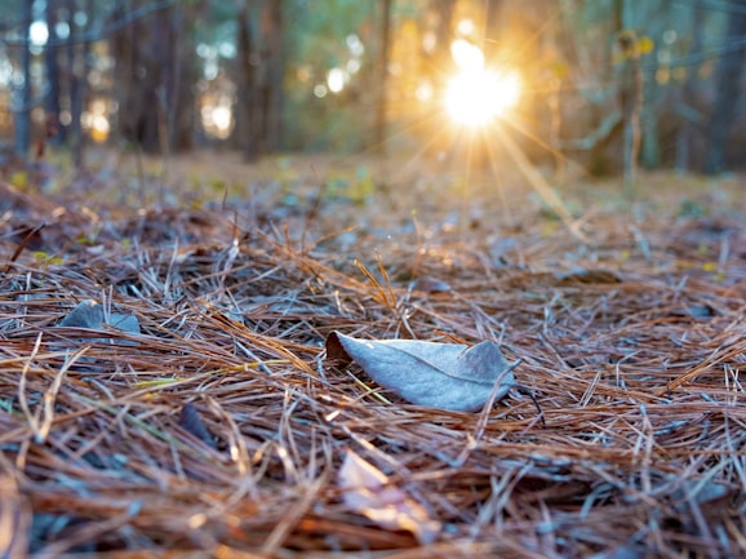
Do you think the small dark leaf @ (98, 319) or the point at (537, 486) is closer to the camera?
Going with the point at (537, 486).
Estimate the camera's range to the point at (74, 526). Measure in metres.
0.320 m, roughly.
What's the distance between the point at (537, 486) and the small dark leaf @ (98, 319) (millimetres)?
Close to 267 mm.
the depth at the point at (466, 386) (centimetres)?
Maybe 45.2 cm.
